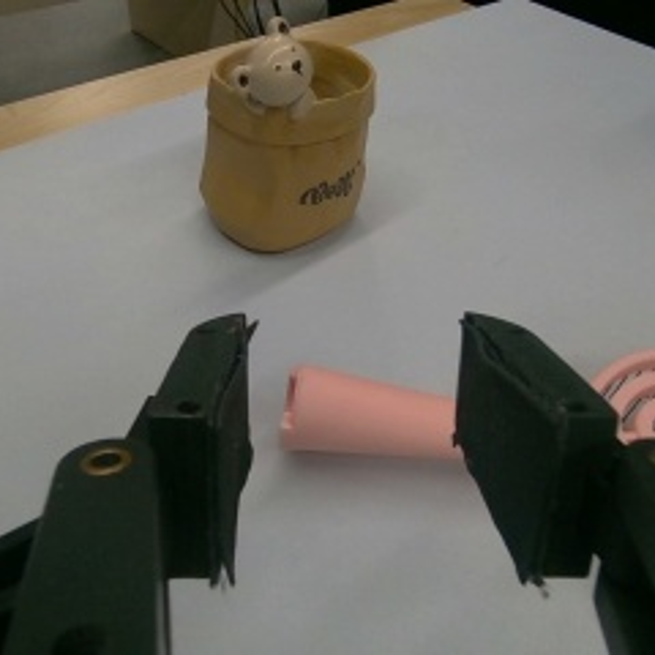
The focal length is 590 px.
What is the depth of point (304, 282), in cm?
28.7
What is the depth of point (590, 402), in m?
0.073
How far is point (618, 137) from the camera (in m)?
0.409
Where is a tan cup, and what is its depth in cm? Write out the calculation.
Position in the image: (285, 170)
Endpoints: (209, 139), (364, 152)
Span in pixels = √((364 − 209)² + (152 − 139)²) = 156 px
Physical span ≈ 7.4 cm
Distance = focal length × physical span ÷ span in pixels = 590 × 7.4 ÷ 156 = 28.0 cm
